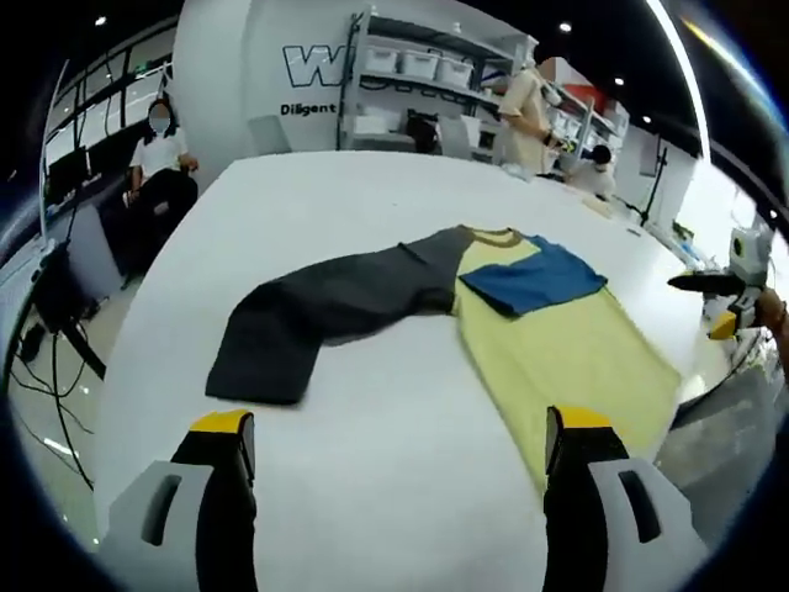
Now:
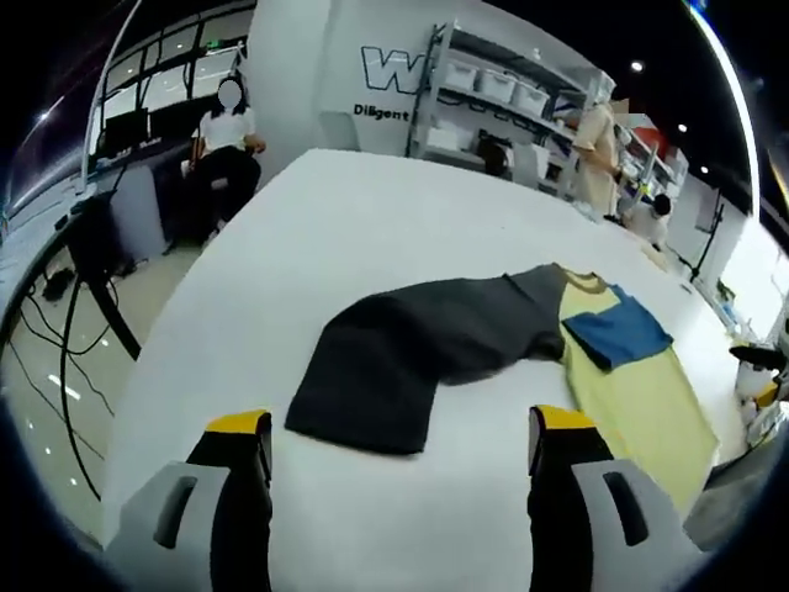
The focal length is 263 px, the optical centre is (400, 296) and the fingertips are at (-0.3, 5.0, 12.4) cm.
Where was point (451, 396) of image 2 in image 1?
[333, 356]
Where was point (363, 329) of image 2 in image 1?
[257, 313]
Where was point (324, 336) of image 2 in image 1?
[230, 322]
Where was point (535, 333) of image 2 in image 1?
[417, 291]
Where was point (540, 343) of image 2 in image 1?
[424, 299]
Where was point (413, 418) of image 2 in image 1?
[297, 376]
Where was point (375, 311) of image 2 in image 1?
[266, 295]
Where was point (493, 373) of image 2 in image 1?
[374, 332]
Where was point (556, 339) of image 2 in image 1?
[444, 293]
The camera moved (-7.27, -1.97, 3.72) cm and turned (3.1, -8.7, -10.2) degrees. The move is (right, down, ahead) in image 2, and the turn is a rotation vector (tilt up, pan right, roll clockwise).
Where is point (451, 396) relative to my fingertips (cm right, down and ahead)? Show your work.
Match in image 1: (333, 356)
Lens distortion: too large to triangulate
Depth by eye ≈ 18.6 cm
Right of the camera ≈ 3.8 cm
Down from the camera ≈ 7.6 cm
Offset = (right, down, depth) - fingertips = (3.8, 7.6, 18.6) - (-0.3, 5.0, 12.4) = (4.1, 2.6, 6.2) cm
Would closing now pinch that exact spot? no
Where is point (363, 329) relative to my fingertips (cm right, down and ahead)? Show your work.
Match in image 1: (257, 313)
Lens distortion: too large to triangulate
Depth by eye ≈ 20.4 cm
Right of the camera = (x - centre x) · depth / focal length = (363 - 400) · 20.4 / 263 = -2.9 cm
Down from the camera = (y - centre y) · depth / focal length = (329 - 296) · 20.4 / 263 = 2.6 cm
Offset = (right, down, depth) - fingertips = (-2.9, 2.6, 20.4) - (-0.3, 5.0, 12.4) = (-2.6, -2.4, 8.0) cm
Would closing now pinch that exact spot? no
